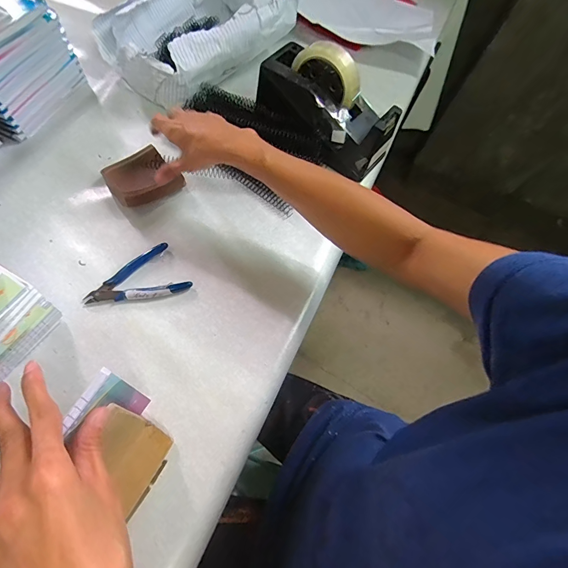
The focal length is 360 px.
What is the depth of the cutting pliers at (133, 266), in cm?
44.3
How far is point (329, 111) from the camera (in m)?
0.47
